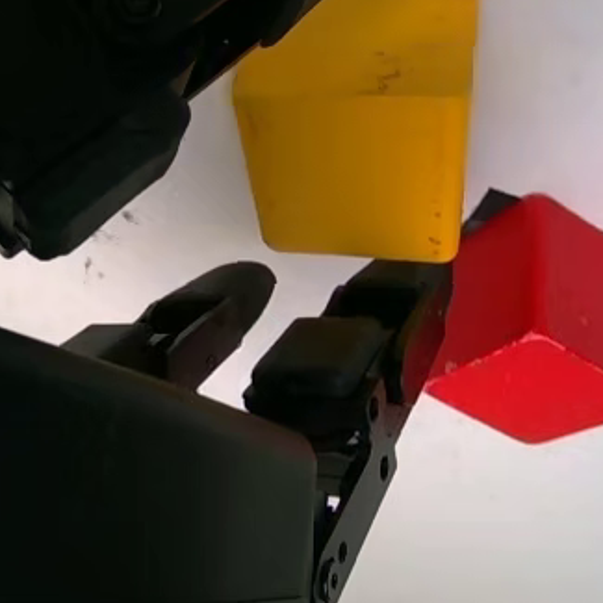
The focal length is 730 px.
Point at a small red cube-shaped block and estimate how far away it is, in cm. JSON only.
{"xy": [544, 357], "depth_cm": 18.8}
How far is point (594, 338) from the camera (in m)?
0.192
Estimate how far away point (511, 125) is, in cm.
19.7
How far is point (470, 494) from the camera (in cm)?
40.2
